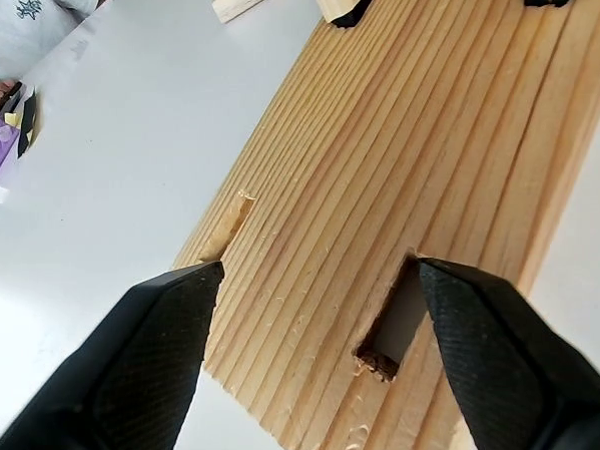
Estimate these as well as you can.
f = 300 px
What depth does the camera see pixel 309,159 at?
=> about 6.3 inches
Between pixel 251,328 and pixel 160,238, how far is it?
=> about 4.3 inches
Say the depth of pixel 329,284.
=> about 4.8 inches
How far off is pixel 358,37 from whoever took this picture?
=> about 7.2 inches
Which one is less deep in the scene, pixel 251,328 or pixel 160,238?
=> pixel 251,328
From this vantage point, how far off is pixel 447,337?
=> about 2.9 inches
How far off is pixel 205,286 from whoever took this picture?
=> about 3.5 inches
